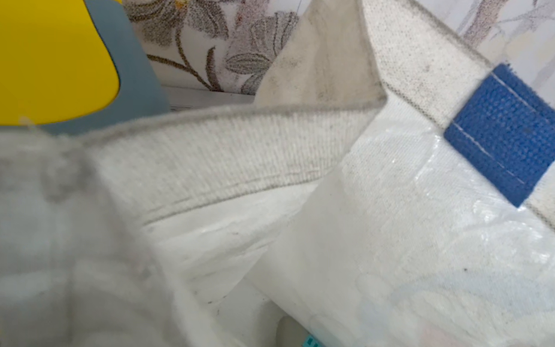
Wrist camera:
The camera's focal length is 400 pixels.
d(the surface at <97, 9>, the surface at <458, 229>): 18.6 cm
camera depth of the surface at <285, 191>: 10.4 cm
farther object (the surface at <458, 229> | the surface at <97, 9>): the surface at <97, 9>
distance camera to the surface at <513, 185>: 13.1 cm
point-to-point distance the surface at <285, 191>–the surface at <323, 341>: 16.2 cm
